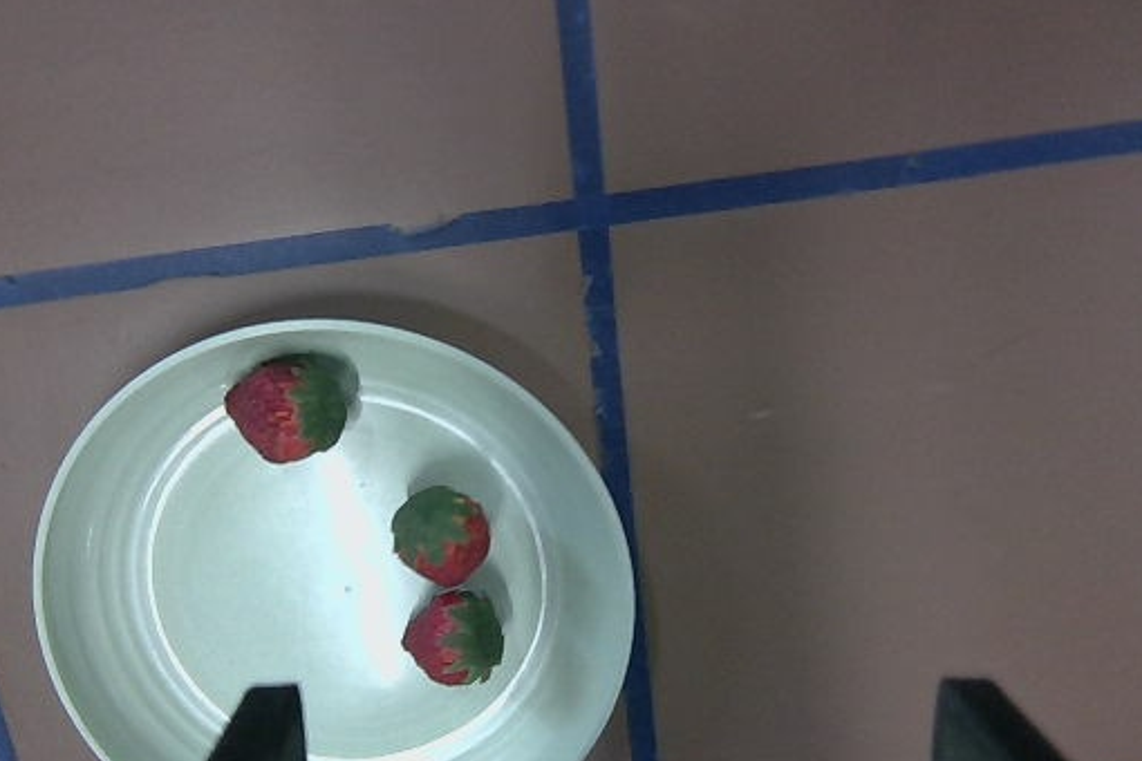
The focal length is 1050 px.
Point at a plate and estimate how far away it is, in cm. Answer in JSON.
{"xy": [211, 589], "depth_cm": 36.1}
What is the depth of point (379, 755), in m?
0.38
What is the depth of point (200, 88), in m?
0.31
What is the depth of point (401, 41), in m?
0.31
